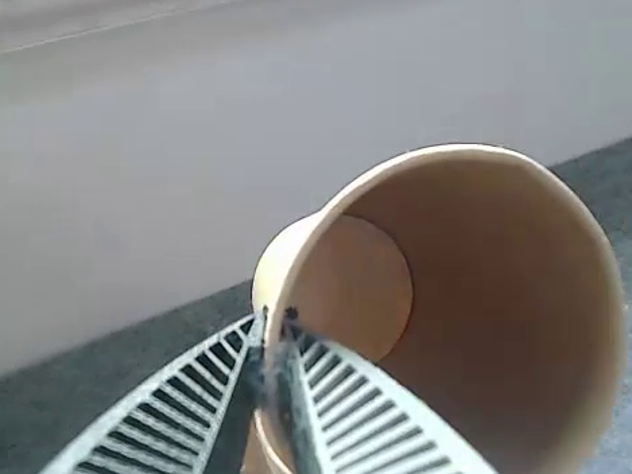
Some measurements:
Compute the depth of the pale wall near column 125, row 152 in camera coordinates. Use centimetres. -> 37.8
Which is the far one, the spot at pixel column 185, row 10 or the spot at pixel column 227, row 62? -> spot at pixel column 227, row 62
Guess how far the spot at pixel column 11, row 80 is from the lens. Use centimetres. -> 31.9
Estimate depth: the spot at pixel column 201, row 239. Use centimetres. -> 45.2
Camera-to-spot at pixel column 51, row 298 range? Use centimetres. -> 42.1
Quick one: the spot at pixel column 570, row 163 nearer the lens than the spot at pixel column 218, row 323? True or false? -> false
